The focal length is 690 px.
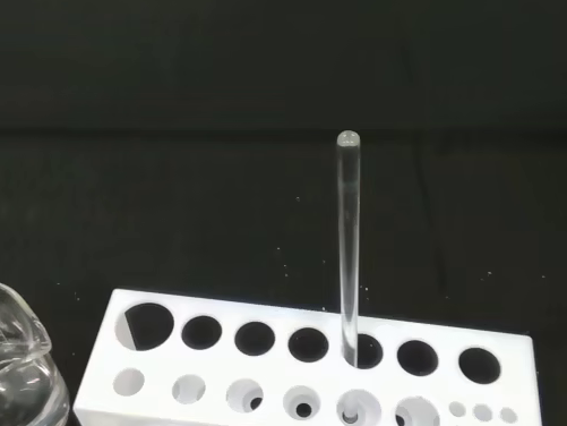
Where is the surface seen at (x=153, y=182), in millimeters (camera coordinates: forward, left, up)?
(548, 103, 24)

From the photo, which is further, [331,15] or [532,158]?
[331,15]

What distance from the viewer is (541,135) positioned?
1.929 feet

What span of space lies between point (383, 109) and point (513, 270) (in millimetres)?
187

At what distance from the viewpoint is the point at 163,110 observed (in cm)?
60.1

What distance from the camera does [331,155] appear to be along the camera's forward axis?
570mm

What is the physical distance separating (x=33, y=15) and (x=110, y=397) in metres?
0.47

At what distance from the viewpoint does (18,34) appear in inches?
26.16

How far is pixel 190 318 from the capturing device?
0.37m

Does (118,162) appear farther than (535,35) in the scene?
No

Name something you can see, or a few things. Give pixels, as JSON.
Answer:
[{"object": "glass rod", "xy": [350, 248]}]

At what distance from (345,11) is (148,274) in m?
0.36

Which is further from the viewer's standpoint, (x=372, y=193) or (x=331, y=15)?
(x=331, y=15)

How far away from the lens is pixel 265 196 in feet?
1.77

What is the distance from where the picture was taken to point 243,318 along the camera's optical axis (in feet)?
1.21

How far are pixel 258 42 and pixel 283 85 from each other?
0.07 meters

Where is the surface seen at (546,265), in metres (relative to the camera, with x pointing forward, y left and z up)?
(0.502, -0.190, -0.038)

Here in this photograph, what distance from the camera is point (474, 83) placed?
631 millimetres
